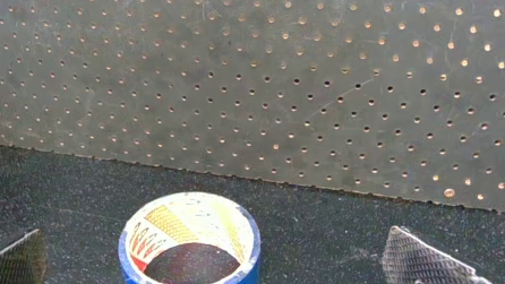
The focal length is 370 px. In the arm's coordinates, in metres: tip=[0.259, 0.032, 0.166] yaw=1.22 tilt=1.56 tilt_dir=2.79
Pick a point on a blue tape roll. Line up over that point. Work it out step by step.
Blue tape roll: pixel (191, 254)
Where the gripper would land: below the image
Gap right in the image ≈ -0.023 m
Gap up in the image ≈ 0.132 m
Image right, in the arm's axes = (cos(yaw), sin(yaw)) = (cos(1.22), sin(1.22)) = (0.344, 0.939)
Image up, in the arm's axes = (-sin(yaw), cos(yaw)) = (-0.939, 0.344)
Move = gap right × image right + gap up × image up = -0.023 × (0.344, 0.939) + 0.132 × (-0.939, 0.344) = (-0.132, 0.024) m
Goal = tip + move = (0.259, 0.032) + (-0.132, 0.024) = (0.127, 0.056) m
Length of the move = √((-0.132)² + 0.024²) = 0.134 m
Lined up before the move (within 0.02 m)? 0.134 ≥ 0.02, so no
